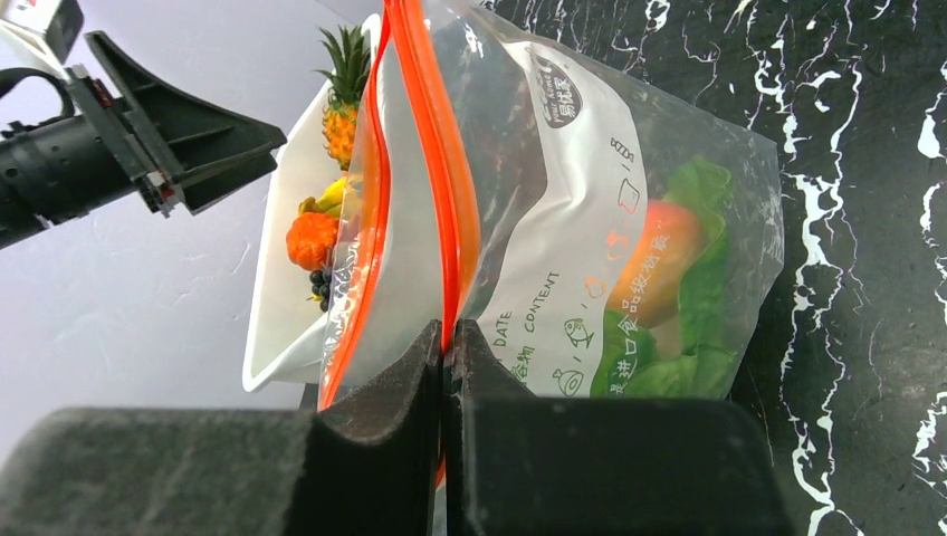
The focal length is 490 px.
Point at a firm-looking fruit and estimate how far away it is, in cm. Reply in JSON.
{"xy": [350, 53], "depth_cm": 63.0}
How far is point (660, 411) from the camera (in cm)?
3.5
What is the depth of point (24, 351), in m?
0.61
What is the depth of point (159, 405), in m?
0.71
